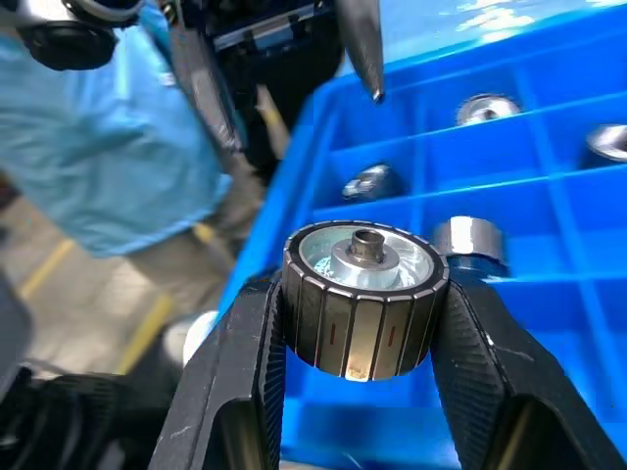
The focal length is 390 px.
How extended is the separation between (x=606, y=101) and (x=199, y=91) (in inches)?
6.96

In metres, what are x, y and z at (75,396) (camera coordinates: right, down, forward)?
(-0.153, 0.107, 0.252)

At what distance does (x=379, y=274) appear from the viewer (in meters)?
0.079

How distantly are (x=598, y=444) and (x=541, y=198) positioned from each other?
0.420 feet

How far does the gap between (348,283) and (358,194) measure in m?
0.129

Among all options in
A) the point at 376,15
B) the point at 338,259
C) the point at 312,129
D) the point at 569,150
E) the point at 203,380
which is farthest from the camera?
the point at 312,129

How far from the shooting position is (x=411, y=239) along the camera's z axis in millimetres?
100

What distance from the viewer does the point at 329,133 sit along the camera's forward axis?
0.236 meters

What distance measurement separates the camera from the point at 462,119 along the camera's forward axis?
210 mm

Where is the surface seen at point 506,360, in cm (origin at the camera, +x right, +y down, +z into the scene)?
(3.2, 2.0, 6.1)

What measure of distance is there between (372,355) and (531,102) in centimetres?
18.5

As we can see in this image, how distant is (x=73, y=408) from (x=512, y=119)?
11.98 inches

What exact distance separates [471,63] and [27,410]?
0.330 metres

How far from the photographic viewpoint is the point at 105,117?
0.616 meters

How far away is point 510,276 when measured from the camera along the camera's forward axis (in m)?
0.161

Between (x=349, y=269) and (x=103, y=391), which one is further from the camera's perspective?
(x=103, y=391)

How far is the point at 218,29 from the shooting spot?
0.163 m

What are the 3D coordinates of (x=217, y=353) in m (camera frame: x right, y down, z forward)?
(-0.015, 0.020, 0.065)

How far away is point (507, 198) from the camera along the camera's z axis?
0.163 metres

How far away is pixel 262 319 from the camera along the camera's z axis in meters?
0.072

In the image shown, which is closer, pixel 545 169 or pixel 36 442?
pixel 545 169

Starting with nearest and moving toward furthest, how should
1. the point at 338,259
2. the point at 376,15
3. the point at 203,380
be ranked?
the point at 203,380 → the point at 338,259 → the point at 376,15

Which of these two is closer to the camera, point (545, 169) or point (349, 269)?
point (349, 269)
